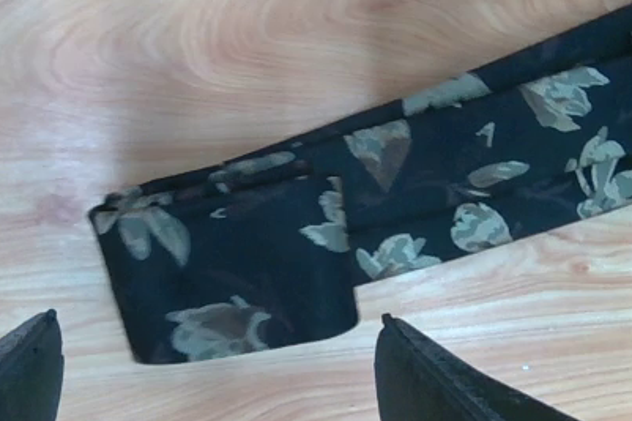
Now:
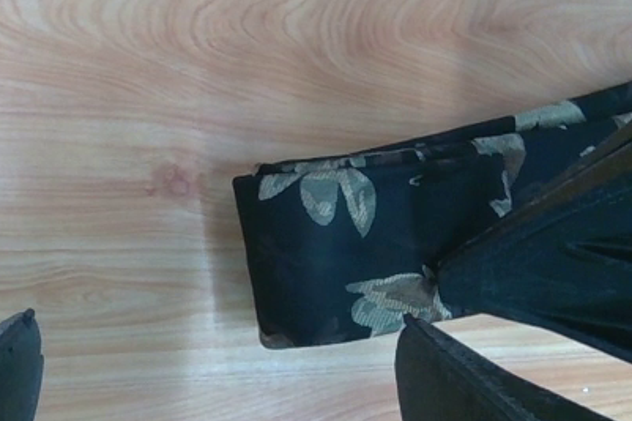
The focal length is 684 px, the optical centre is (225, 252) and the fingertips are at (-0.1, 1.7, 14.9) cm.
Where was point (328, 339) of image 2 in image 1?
[161, 361]
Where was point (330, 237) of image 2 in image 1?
[152, 269]
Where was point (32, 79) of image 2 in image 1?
out of view
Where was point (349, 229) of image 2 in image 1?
[168, 262]
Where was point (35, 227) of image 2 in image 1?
out of view
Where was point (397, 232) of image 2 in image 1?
[210, 263]
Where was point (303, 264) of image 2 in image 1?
[135, 293]
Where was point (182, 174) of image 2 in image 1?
[63, 202]
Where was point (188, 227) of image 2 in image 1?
[75, 248]
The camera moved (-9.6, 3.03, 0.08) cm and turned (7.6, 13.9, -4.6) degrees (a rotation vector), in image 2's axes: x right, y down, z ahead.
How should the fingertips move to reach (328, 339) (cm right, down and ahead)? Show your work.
In image 1: (161, 361)
Lens distortion: small
Without the rotation = (161, 361) rotated by (-7.6, -13.9, 4.6) degrees = (-32, 453)
Shift in x = -32 - 328 = -360 px
Pixels from centre = -32 - 225 = -257 px
Depth = (focal length × move right - pixels from centre × move ahead) / shift = (684 × (-9.6) - (-257) × 0.08) / (-360) = (-6566.4 - (-20.56)) / (-360) = -6545.84 / (-360) = 18.2 cm
Right of the camera = (x - centre x) × depth / focal length = (328 - 225) × 18.2 / 684 = 2.7 cm
Down from the camera = (y - centre y) × depth / focal length = (339 - 252) × 18.2 / 684 = 2.3 cm
From the fingertips = (right, down, depth) - fingertips = (2.7, 2.3, 18.2) - (-0.1, 1.7, 14.9) = (2.8, 0.6, 3.3) cm
Is that point where the fingertips would close? no
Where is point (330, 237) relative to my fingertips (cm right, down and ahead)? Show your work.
In image 1: (152, 269)
Lens distortion: small
Without the rotation = (152, 269) rotated by (-7.6, -13.9, 4.6) degrees = (-31, 351)
Shift in x = -31 - 330 = -361 px
Pixels from centre = -31 - 225 = -256 px
Depth = (focal length × move right - pixels from centre × move ahead) / shift = (684 × (-9.6) - (-256) × 0.08) / (-361) = (-6566.4 - (-20.48)) / (-361) = -6545.92 / (-361) = 18.1 cm
Right of the camera = (x - centre x) × depth / focal length = (330 - 225) × 18.1 / 684 = 2.8 cm
Down from the camera = (y - centre y) × depth / focal length = (237 - 252) × 18.1 / 684 = -0.4 cm
From the fingertips = (right, down, depth) - fingertips = (2.8, -0.4, 18.1) - (-0.1, 1.7, 14.9) = (2.9, -2.1, 3.2) cm
Is that point where the fingertips would close? no
